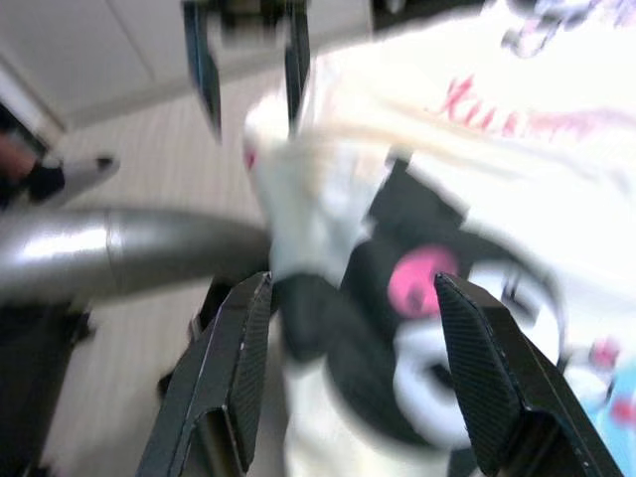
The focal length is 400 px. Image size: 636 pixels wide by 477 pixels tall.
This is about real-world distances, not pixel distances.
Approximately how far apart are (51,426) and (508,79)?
40.79 inches

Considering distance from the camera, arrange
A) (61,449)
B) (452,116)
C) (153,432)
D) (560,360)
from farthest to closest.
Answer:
(61,449)
(452,116)
(560,360)
(153,432)

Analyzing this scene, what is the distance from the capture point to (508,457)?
0.244 feet

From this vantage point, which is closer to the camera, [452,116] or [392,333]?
[392,333]

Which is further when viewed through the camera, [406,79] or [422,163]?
[406,79]

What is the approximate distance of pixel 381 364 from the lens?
22.9 cm

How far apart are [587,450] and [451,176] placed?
0.805ft

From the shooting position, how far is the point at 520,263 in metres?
0.232

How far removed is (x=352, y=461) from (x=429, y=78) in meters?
0.316

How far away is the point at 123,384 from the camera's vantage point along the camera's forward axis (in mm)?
871

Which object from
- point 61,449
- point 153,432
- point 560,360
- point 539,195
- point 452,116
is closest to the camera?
point 153,432

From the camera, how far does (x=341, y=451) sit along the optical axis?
212 millimetres

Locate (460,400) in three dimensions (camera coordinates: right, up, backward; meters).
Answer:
(0.034, -0.040, -0.098)

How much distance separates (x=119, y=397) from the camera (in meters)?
0.856

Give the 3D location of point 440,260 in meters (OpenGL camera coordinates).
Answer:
(0.073, -0.014, -0.241)

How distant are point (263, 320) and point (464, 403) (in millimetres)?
51

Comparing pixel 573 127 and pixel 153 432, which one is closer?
pixel 153 432

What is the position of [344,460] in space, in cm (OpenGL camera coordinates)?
(1.4, -11.6, -21.0)

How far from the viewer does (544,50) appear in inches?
14.26

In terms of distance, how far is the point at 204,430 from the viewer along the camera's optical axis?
0.066m

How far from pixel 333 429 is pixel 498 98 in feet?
0.943

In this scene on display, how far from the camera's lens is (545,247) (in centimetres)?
23.8

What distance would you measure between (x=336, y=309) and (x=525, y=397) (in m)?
0.189
